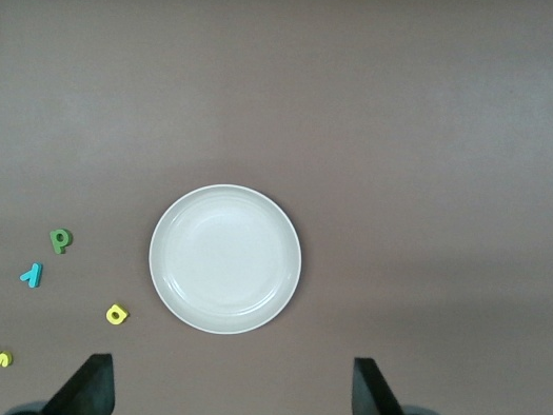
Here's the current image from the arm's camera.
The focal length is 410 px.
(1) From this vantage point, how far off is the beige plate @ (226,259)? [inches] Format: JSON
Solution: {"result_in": 21.5}
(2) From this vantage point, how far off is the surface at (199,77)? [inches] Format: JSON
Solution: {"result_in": 21.1}
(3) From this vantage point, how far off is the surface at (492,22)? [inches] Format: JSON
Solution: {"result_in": 20.9}
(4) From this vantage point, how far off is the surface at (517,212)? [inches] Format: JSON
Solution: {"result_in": 21.5}
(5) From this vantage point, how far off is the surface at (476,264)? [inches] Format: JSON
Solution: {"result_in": 21.7}
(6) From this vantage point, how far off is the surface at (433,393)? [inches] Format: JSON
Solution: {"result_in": 22.1}
